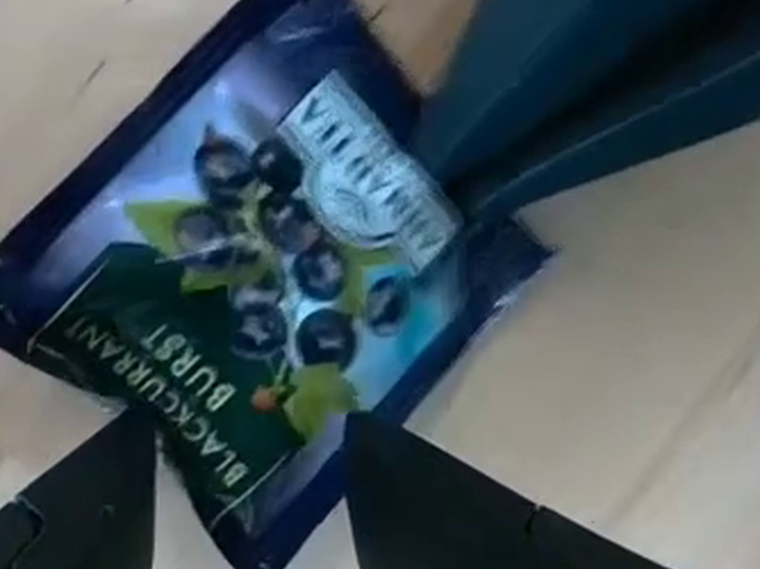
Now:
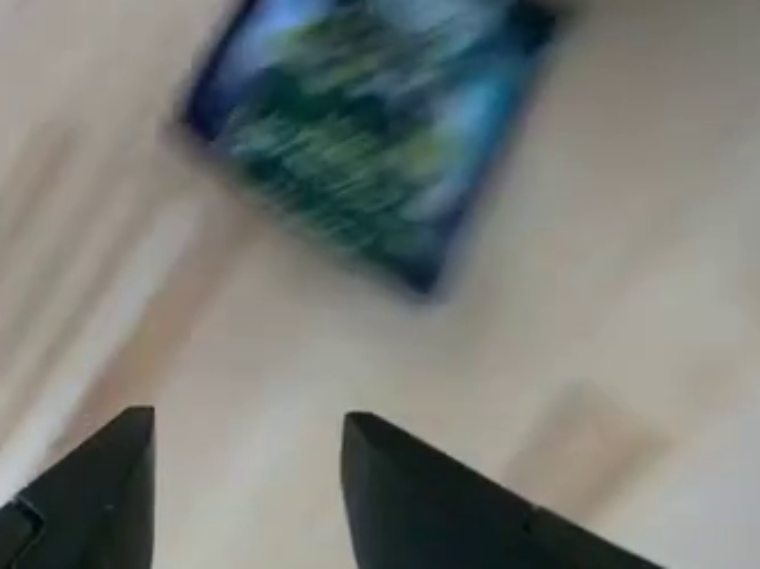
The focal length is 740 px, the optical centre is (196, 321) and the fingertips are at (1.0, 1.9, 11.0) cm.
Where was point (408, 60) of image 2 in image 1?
[334, 267]
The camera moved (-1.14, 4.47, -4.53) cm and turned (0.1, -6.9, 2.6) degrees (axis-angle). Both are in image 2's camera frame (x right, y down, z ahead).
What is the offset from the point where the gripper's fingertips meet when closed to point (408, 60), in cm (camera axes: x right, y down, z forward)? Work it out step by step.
Same point in image 1: (334, 267)
Lens distortion: small
With the camera's turn undone = (334, 267) rotated by (-0.1, 6.9, -2.6) degrees = (426, 258)
Shift in y = 258 − 60 = 198 px
Pixels from centre = 258 − 321 = -63 px
Depth = (focal length × move down − pixels from centre × move ahead) / shift = (740 × 4.47 − (-63) × (-4.53)) / 198 = (3307.8 − 285.39) / 198 = 3022.41 / 198 = 15.3 cm
Right of the camera = (x − centre x) × depth / focal length = (408 − 196) × 15.3 / 740 = 4.4 cm
Down from the camera = (y − centre y) × depth / focal length = (60 − 321) × 15.3 / 740 = -5.4 cm
Offset = (right, down, depth) − fingertips = (4.4, -5.4, 15.3) − (1.0, 1.9, 11.0) = (3.4, -7.3, 4.3) cm
Between the fingers? no
